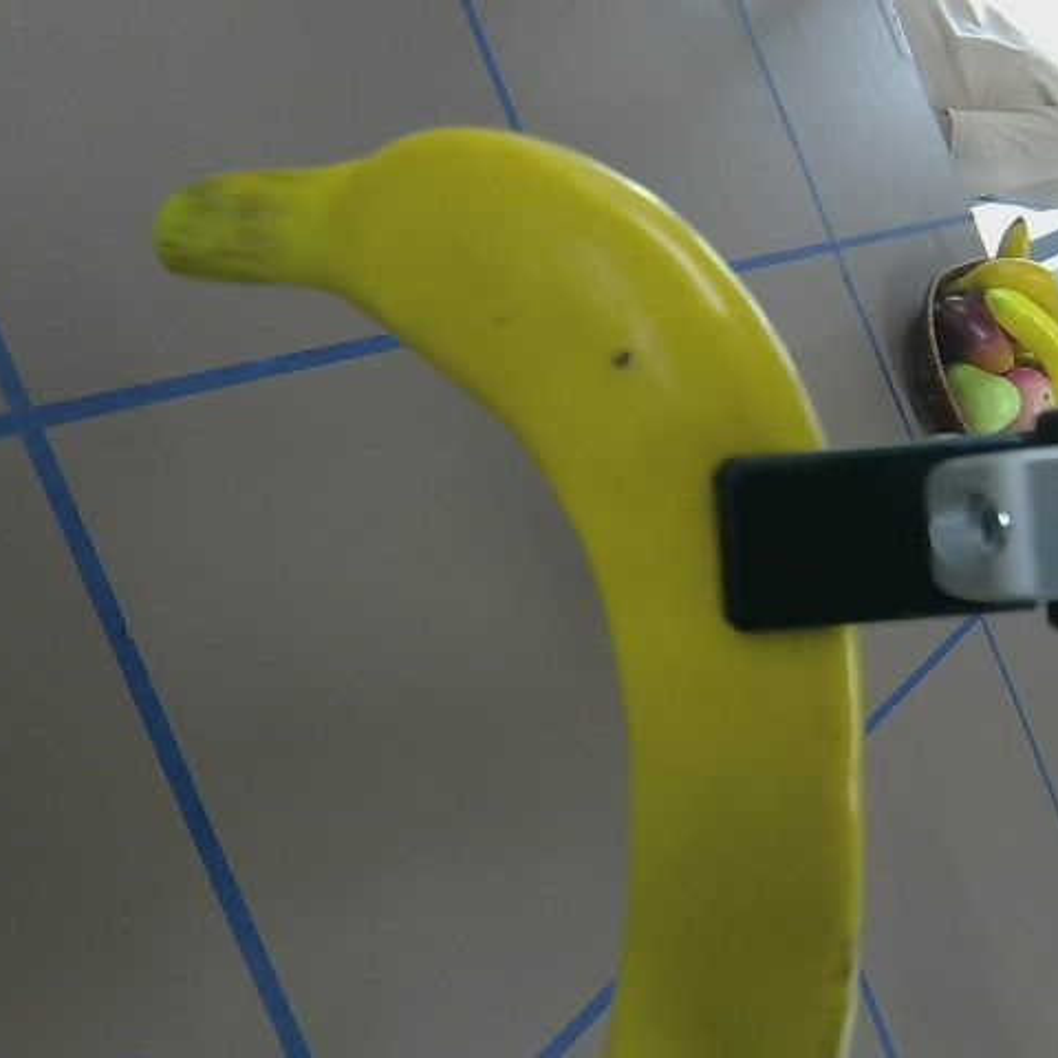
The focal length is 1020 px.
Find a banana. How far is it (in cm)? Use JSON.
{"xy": [527, 270], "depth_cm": 14.1}
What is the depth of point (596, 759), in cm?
62.6
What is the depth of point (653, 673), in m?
0.142
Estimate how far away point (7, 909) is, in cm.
39.5
